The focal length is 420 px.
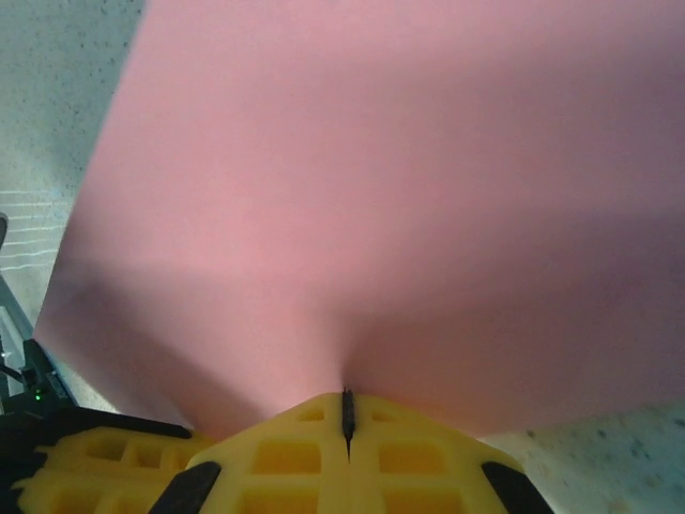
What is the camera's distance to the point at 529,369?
0.074 m

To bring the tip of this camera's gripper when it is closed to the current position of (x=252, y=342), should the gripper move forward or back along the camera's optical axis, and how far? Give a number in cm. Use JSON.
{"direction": "forward", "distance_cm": 2.3}

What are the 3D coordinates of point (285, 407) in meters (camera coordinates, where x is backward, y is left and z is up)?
(-0.114, 0.016, -0.040)

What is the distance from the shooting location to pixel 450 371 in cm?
8.0

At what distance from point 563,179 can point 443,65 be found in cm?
2.8

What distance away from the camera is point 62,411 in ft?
0.395

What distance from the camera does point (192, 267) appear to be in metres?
0.127

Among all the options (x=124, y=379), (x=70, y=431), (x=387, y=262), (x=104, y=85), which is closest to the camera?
(x=387, y=262)

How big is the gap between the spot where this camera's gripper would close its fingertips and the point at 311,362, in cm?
1.6

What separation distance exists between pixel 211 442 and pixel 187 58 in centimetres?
12.3

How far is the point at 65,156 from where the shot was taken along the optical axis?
0.270m

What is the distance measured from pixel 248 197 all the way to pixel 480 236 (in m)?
0.060

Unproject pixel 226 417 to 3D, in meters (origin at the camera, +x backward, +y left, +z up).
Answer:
(-0.138, 0.039, -0.051)

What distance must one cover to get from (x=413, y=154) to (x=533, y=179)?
22 millimetres

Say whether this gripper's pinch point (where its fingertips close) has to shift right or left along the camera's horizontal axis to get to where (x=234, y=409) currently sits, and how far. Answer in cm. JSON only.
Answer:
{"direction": "left", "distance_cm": 3.6}

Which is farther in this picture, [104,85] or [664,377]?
[104,85]

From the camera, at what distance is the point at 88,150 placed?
23.9 centimetres

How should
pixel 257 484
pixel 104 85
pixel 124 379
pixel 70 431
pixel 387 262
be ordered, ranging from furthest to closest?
1. pixel 104 85
2. pixel 124 379
3. pixel 70 431
4. pixel 387 262
5. pixel 257 484

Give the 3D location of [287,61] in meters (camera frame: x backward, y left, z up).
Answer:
(-0.097, 0.013, 0.046)

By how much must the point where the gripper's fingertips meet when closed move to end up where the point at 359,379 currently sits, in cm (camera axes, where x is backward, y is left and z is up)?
(-0.1, -0.2, 0.8)

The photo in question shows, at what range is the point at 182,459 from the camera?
119 millimetres

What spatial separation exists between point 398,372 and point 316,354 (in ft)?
0.074

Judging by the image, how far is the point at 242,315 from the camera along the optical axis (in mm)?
115

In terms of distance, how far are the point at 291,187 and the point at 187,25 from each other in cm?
7.9

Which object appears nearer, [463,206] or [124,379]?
[463,206]

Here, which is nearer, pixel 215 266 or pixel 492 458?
pixel 492 458

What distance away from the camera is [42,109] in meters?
0.290
